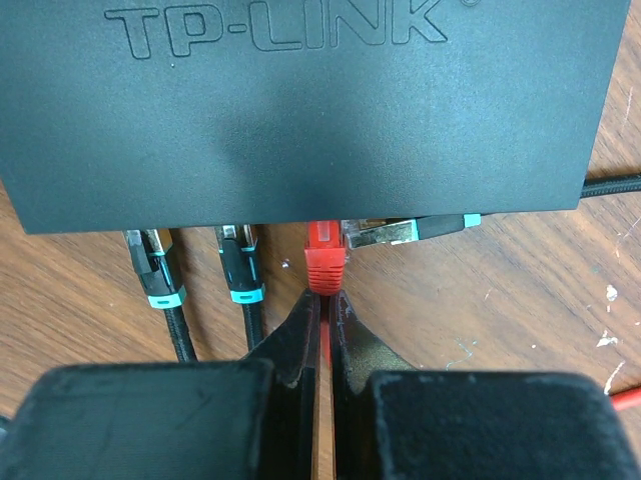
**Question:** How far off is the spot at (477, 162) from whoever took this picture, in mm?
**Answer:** 104 millimeters

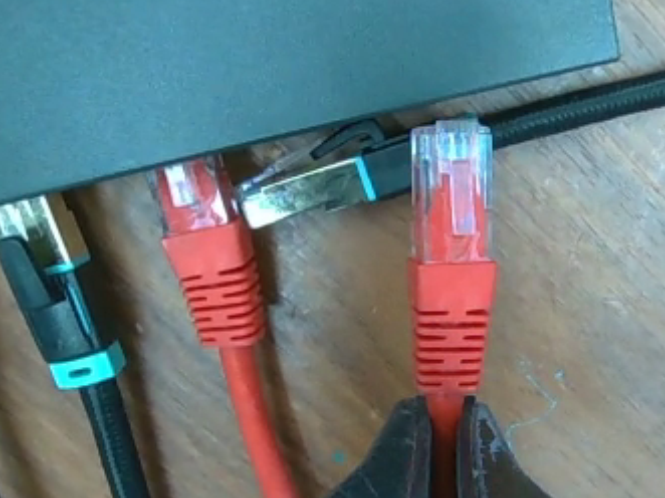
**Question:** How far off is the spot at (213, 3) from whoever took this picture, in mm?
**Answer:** 122 millimeters

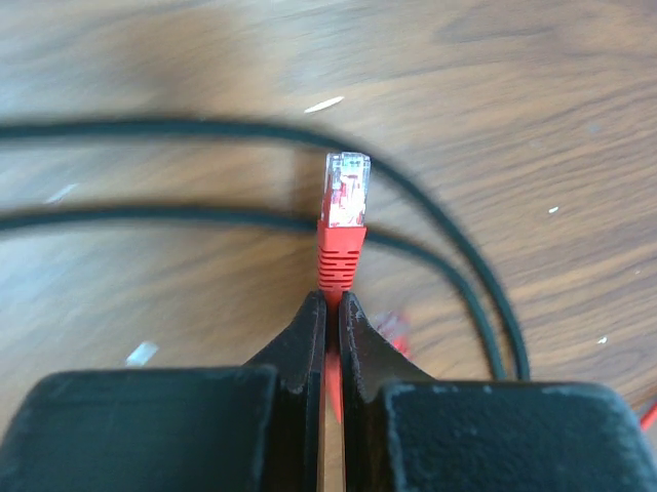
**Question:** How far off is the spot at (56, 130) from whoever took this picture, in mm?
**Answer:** 113 millimeters

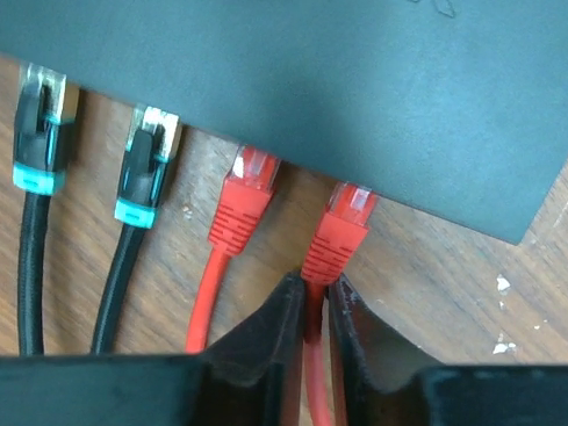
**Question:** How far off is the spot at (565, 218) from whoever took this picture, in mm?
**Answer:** 137 millimeters

